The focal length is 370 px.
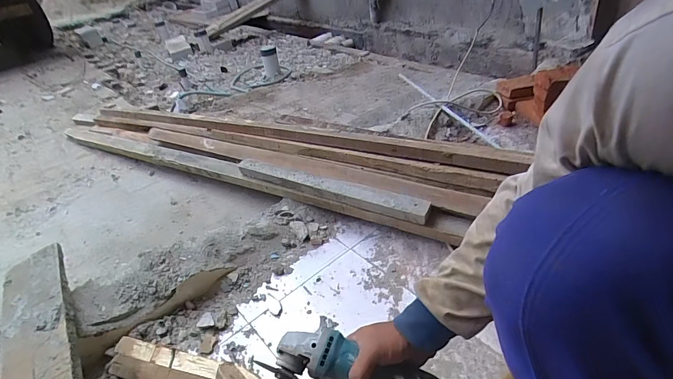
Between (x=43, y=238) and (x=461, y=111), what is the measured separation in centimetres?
142.4

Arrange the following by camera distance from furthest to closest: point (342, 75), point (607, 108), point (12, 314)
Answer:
point (342, 75)
point (12, 314)
point (607, 108)

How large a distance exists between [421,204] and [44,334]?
0.76 metres

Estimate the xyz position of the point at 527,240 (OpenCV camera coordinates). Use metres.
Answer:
(0.126, 0.033, 0.244)

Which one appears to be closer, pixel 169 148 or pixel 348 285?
pixel 348 285

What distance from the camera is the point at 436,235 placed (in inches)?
33.57

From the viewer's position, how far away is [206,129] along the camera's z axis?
133.0 centimetres

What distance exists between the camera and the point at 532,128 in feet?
4.15

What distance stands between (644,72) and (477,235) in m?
0.28

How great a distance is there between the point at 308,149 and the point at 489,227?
29.39 inches

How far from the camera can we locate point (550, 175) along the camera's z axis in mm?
300

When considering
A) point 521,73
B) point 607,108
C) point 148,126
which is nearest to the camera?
point 607,108

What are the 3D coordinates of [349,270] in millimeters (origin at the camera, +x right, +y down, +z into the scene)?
(31, 191, 871)

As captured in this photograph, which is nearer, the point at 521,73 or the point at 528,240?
the point at 528,240

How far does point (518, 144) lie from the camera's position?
1221 mm

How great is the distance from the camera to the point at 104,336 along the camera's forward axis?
2.396 ft

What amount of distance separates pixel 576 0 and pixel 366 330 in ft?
7.89

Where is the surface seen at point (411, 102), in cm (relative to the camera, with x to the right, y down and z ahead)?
(34.5, -39.7, 169.1)

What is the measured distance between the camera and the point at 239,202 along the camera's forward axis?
1137mm

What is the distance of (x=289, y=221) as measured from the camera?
997 mm

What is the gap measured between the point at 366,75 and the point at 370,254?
1.39 metres

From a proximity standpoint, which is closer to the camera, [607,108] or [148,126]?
[607,108]

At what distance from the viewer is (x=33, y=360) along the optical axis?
0.59 meters
